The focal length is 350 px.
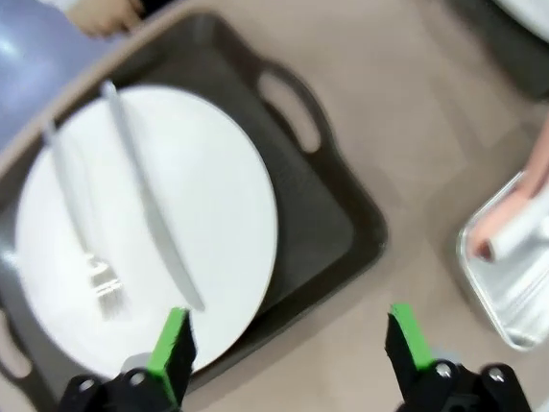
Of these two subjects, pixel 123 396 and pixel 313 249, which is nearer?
pixel 123 396

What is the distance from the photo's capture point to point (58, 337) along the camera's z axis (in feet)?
0.870

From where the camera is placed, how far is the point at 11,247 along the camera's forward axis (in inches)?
11.97

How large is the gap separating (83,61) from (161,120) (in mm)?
1376

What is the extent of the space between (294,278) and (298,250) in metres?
0.023

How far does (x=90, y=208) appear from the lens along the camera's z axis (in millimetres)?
285

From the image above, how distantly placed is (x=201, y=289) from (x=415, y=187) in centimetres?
20.1

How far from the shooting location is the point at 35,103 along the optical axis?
1279mm

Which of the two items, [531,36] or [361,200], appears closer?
[361,200]

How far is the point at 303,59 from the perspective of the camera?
310 millimetres

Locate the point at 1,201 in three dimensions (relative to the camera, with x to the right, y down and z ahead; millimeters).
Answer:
(-301, -8, 301)

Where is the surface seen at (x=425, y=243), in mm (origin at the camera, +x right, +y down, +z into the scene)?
(130, 32, 281)

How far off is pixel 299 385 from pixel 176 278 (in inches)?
5.50

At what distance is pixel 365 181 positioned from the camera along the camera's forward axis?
291mm

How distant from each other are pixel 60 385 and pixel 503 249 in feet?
1.429

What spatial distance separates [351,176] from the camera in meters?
0.267

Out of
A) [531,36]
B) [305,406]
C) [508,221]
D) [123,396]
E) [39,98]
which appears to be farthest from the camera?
[39,98]

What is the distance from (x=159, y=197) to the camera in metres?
0.284

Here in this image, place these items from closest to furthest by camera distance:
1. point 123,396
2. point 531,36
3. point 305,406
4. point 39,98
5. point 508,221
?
point 123,396 < point 508,221 < point 305,406 < point 531,36 < point 39,98

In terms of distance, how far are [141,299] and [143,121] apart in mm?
154

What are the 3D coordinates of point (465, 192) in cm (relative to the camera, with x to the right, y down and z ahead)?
(17.2, -1.3, 28.4)

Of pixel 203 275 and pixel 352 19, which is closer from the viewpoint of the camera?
pixel 203 275

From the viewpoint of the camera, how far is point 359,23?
313 mm
